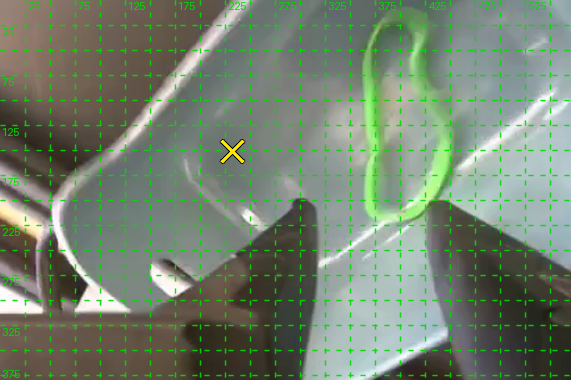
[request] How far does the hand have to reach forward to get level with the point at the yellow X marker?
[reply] around 68 millimetres
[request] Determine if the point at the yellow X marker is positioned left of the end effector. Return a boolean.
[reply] true
